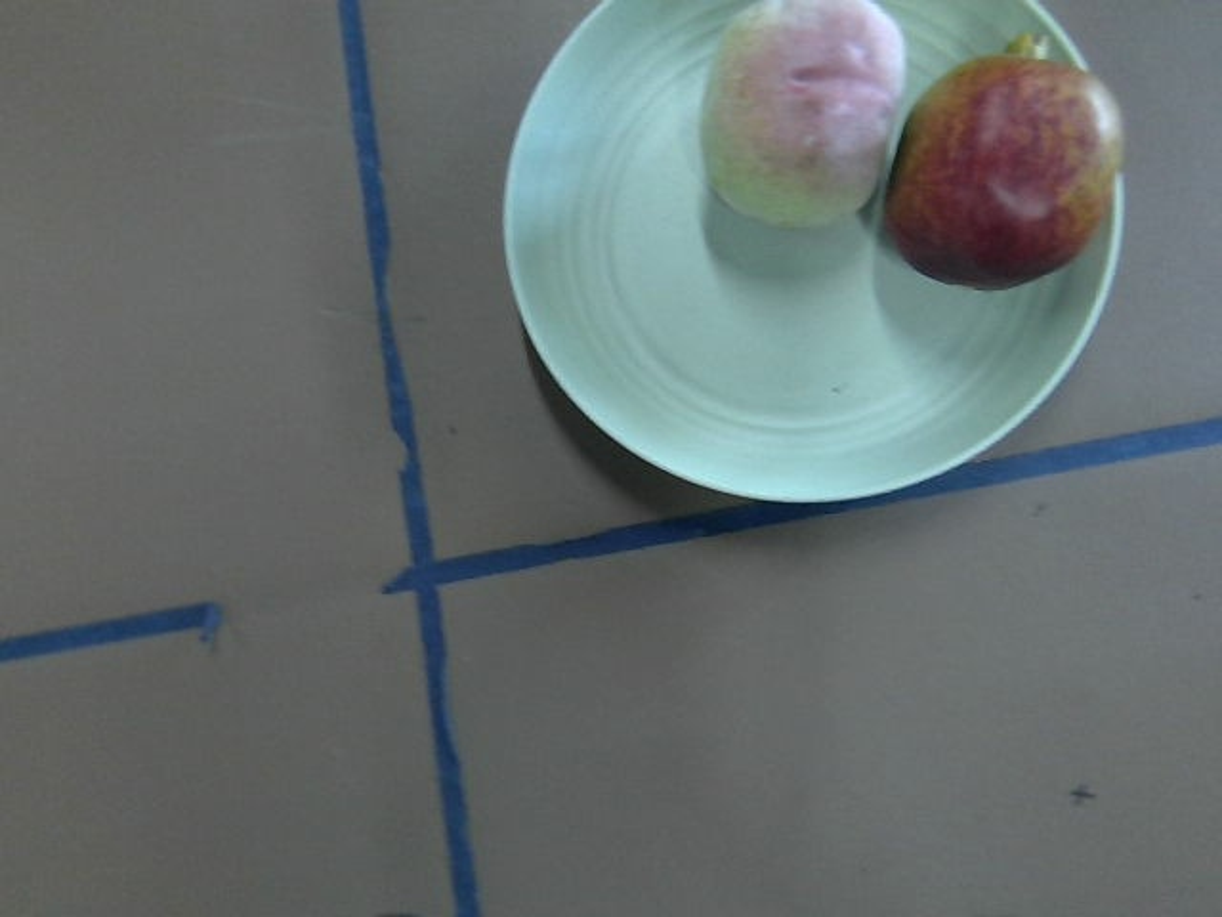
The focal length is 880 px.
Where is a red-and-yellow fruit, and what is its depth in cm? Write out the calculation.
Pixel: (1005, 170)
Endpoints: (903, 139), (1114, 188)
Size in pixels = sqrt((1114 - 903)**2 + (188 - 139)**2) = 217 px
Real size ~ 6.9 cm
Depth = focal length * real size / size in pixels = 880 * 6.9 / 217 = 28.0 cm
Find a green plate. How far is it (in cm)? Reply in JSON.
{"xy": [669, 323], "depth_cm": 35.8}
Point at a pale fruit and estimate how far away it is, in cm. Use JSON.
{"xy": [804, 104], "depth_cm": 29.4}
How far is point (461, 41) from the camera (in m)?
0.387
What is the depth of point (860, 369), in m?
0.348
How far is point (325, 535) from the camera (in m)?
0.372
